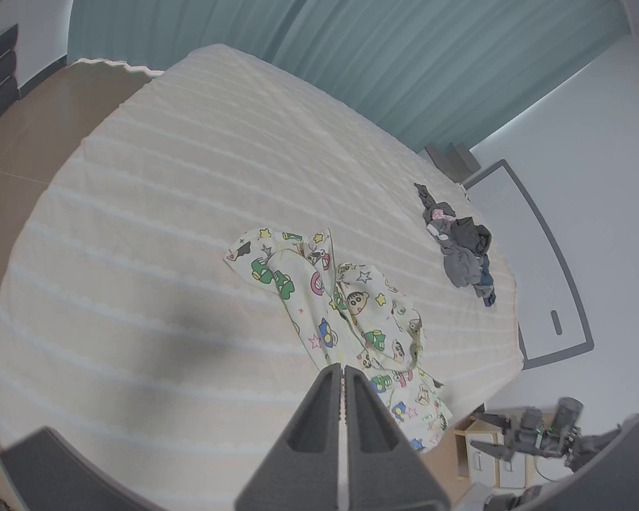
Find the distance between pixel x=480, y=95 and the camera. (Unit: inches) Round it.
around 42 in
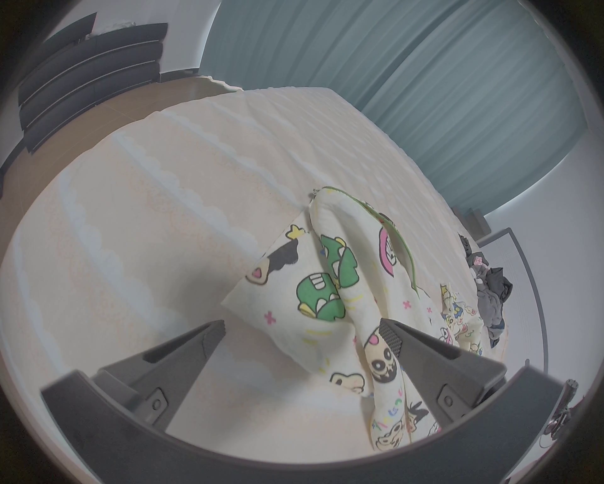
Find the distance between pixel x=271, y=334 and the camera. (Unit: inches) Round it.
around 4 in
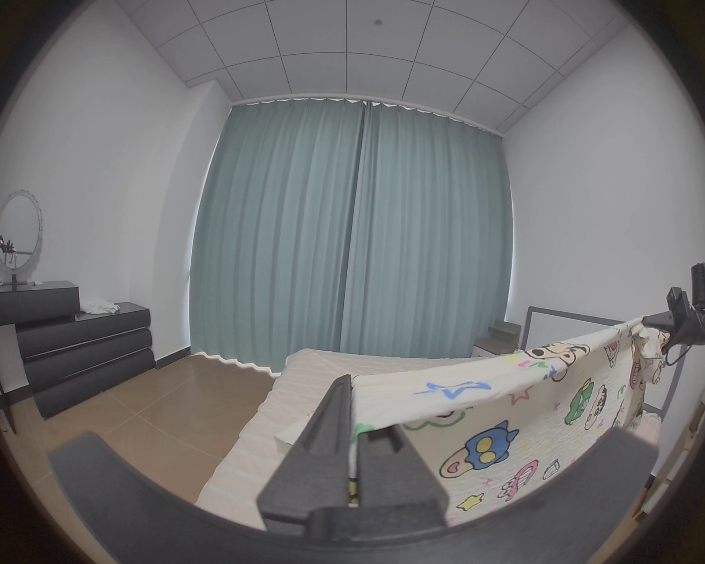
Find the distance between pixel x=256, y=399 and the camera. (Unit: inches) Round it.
around 47 in
